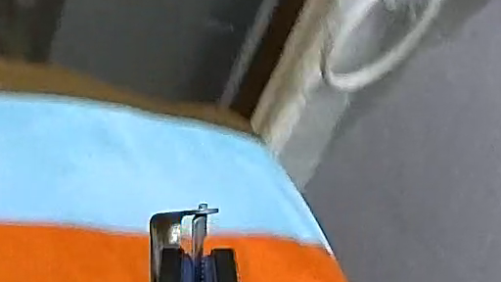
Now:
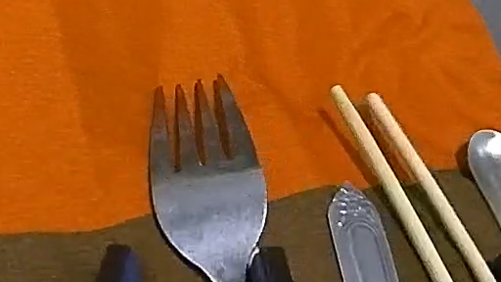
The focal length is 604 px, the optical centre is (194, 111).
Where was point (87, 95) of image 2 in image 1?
out of view
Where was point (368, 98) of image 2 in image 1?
out of view
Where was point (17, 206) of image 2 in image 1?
out of view
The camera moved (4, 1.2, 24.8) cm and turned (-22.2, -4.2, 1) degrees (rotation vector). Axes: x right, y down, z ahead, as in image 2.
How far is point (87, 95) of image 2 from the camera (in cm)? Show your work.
Match in image 1: out of view, so can't triangulate
Estimated depth ≈ 14.8 cm
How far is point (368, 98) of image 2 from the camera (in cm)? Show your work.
Match in image 1: out of view, so can't triangulate
Estimated depth ≈ 18.3 cm
